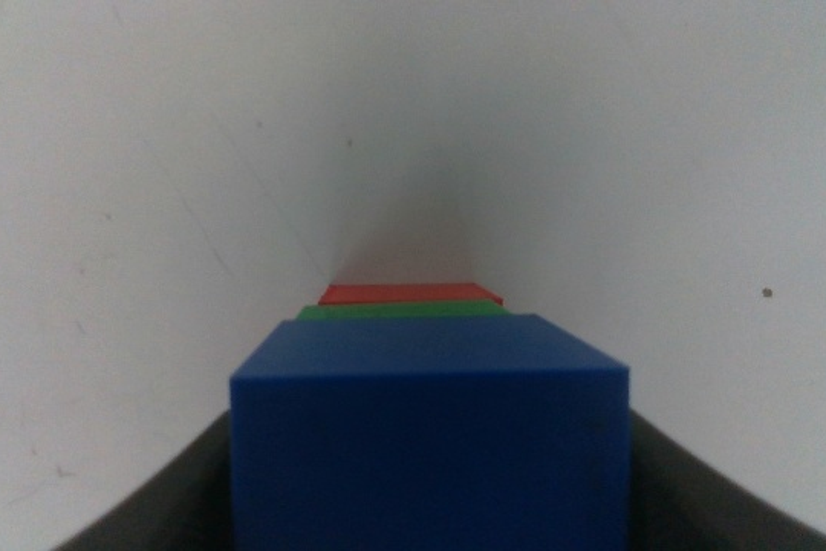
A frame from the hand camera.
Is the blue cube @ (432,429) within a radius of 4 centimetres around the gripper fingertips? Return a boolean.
True

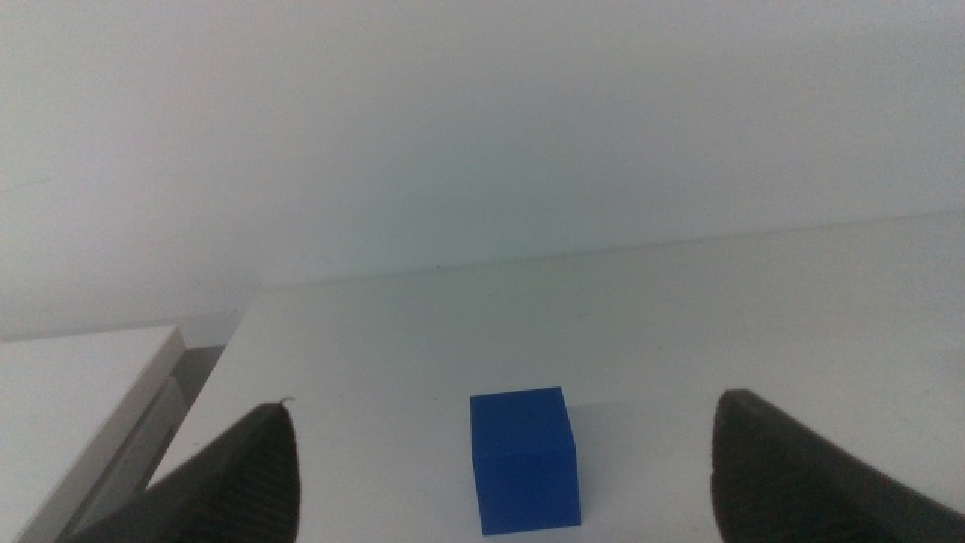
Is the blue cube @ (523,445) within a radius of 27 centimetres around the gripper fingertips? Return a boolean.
True

